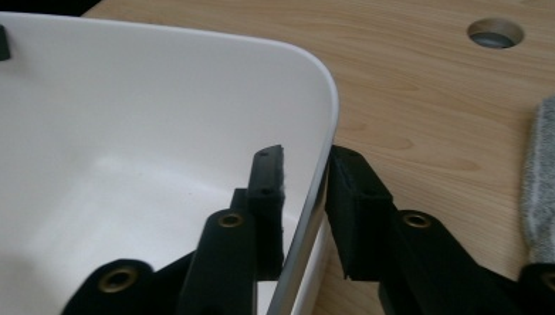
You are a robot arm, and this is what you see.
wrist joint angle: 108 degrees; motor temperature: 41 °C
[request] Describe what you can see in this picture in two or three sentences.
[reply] Two black gripper fingers straddle the edge of a large white container, with one finger inside it and the other outside. The container sits on a light wood-grain surface that has a round hole in it. Part of something grey and fuzzy is visible at the right edge.
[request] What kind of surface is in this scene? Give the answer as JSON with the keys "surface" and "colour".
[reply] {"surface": "wood-grain tabletop", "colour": "light brown"}
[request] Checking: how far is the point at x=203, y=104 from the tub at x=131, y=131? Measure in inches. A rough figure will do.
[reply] 3in
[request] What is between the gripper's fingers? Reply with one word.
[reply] Rim
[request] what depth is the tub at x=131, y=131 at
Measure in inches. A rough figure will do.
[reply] 9in
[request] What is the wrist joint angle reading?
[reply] 108 degrees
